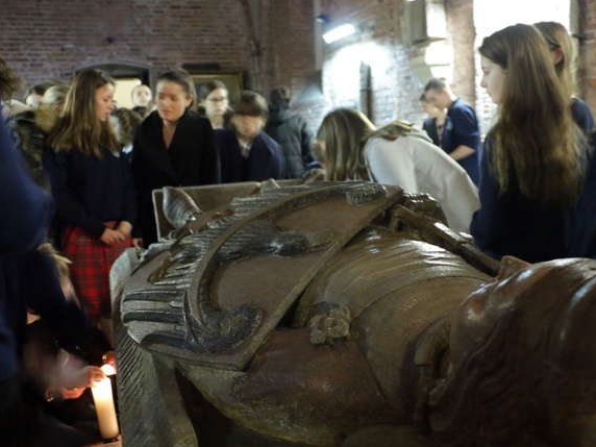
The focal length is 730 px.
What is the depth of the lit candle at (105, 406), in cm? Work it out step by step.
Endpoints: (103, 364), (107, 440)
Real size ≈ 31.3 cm
Size in pixels = √((107 - 103)² + (440 - 364)²) = 76 px
Distance from the camera = focal length · real size / size in pixels = 730 · 31.3 / 76 = 300.6 cm
